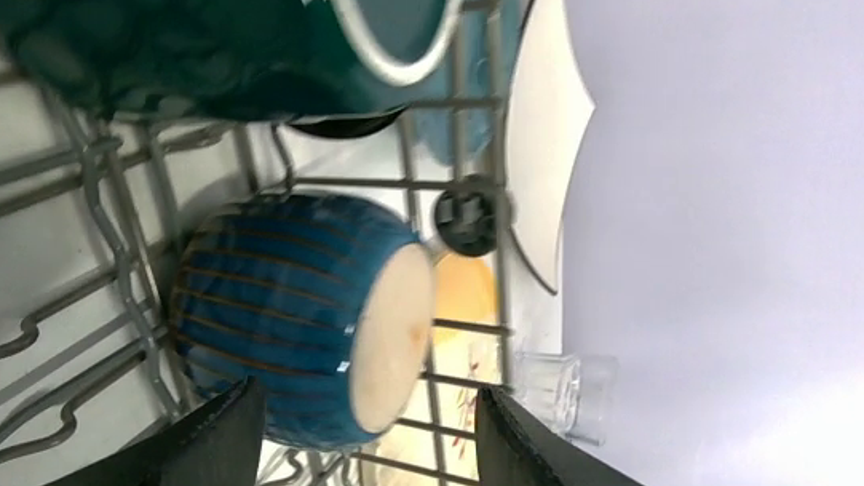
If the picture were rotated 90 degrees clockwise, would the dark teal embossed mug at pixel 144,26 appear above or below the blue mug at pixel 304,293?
Above.
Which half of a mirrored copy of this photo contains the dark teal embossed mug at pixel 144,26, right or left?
Right.
